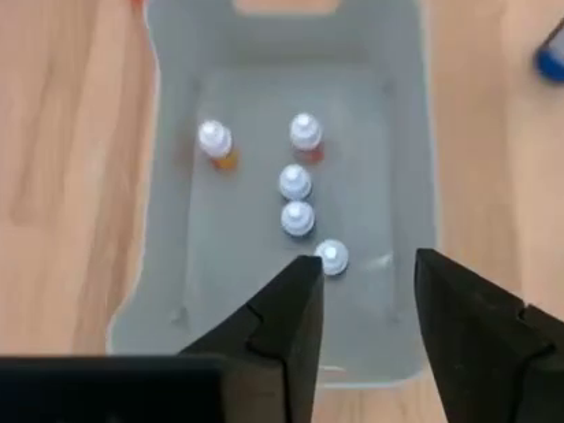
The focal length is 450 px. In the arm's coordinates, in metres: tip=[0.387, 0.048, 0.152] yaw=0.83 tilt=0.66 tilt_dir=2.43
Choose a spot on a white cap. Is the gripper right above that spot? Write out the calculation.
White cap: at (331, 251)
Where the gripper would land: (351, 298)
Gap right in the image ~ -0.012 m
Gap up in the image ~ 0.025 m
Image right, in the arm's axes = (cos(yaw), sin(yaw)) = (cos(0.83), sin(0.83)) = (0.675, 0.738)
Image up, in the arm's axes = (-sin(yaw), cos(yaw)) = (-0.738, 0.675)
Move = gap right * image right + gap up * image up = -0.012 * (0.675, 0.738) + 0.025 * (-0.738, 0.675) = (-0.027, 0.008) m
Target = tip + move = (0.387, 0.048) + (-0.027, 0.008) = (0.360, 0.056) m
Length of the move = sqrt((-0.027)**2 + 0.008**2) = 0.028 m
Lined up (within 0.02 m)? 0.028 >= 0.02, so no
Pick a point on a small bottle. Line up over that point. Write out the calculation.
Small bottle: at (212, 134)
Where the gripper would land: (351, 298)
Gap right in the image ~ -0.076 m
Gap up in the image ~ 0.085 m
Image right, in the arm's axes = (cos(yaw), sin(yaw)) = (cos(0.83), sin(0.83)) = (0.675, 0.738)
Image up, in the arm's axes = (-sin(yaw), cos(yaw)) = (-0.738, 0.675)
Move = gap right * image right + gap up * image up = -0.076 * (0.675, 0.738) + 0.085 * (-0.738, 0.675) = (-0.114, 0.001) m
Target = tip + move = (0.387, 0.048) + (-0.114, 0.001) = (0.273, 0.049) m
Length of the move = sqrt((-0.114)**2 + 0.001**2) = 0.114 m
Lined up to begin with (within 0.02 m)? 0.114 >= 0.02, so no
